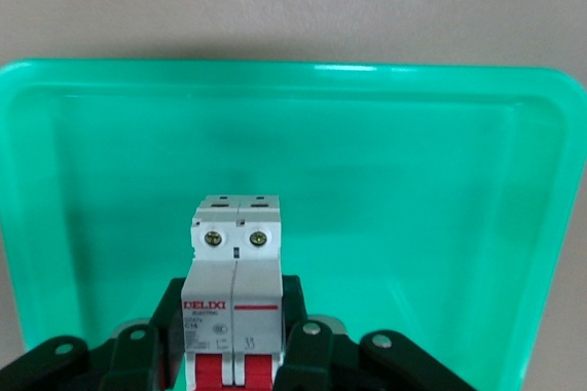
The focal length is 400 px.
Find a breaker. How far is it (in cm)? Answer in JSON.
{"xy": [231, 294], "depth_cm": 13.9}
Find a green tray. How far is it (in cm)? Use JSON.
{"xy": [426, 181], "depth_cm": 25.0}
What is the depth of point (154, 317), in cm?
12.7
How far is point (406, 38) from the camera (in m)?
0.224
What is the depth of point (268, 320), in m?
0.137
